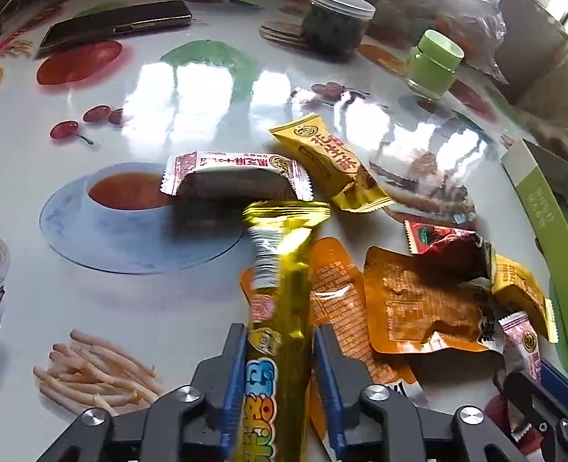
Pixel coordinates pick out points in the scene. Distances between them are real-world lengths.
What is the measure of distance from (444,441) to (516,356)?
0.113 metres

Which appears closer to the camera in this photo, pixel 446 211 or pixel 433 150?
pixel 446 211

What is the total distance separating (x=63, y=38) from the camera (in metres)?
0.212

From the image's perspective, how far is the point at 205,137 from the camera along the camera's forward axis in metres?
0.181

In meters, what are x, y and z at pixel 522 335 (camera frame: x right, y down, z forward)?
(0.134, 0.055, 0.131)

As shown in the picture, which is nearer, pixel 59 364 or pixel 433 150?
pixel 59 364

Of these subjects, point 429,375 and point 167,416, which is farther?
point 429,375

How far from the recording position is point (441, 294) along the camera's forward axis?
15.1cm

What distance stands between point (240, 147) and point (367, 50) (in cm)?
24.7

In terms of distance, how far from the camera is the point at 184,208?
152mm

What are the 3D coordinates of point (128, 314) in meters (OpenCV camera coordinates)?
(-0.067, 0.035, 0.119)

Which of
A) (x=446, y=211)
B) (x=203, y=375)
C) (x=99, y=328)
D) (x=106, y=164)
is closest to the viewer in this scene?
(x=203, y=375)

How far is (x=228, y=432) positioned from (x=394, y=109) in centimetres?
26.9

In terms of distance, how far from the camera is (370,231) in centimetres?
17.1

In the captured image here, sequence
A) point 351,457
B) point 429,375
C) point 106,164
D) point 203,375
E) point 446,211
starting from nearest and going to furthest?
point 351,457 < point 203,375 < point 429,375 < point 106,164 < point 446,211

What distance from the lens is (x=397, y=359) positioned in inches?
5.12

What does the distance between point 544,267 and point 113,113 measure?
35.7 centimetres

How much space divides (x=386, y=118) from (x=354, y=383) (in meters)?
0.221

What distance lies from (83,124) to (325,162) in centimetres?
15.7

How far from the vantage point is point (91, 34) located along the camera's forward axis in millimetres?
222

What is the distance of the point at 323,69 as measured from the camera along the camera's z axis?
26.1 cm

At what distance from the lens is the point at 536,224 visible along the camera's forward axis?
8.65 inches

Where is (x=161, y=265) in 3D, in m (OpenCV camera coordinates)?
(-0.055, 0.015, 0.134)
